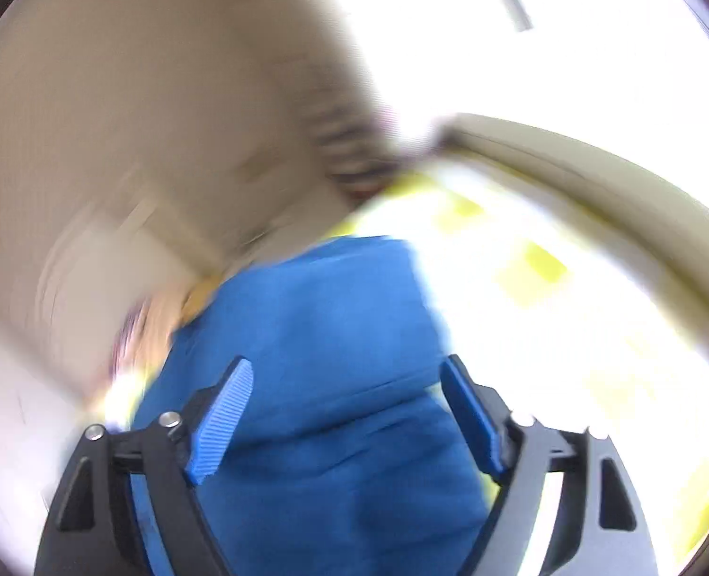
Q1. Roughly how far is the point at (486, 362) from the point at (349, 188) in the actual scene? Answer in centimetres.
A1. Somewhere around 70.9 cm.

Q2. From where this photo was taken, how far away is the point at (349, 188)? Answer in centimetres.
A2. The camera is 79.3 cm from the point at (349, 188).

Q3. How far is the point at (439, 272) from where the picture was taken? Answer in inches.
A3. 9.5 in, roughly.

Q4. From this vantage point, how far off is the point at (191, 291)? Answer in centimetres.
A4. 114.2 cm.

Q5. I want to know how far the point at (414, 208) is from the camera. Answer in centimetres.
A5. I'd say 31.9 cm.

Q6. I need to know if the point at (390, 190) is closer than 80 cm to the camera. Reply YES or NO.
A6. YES.

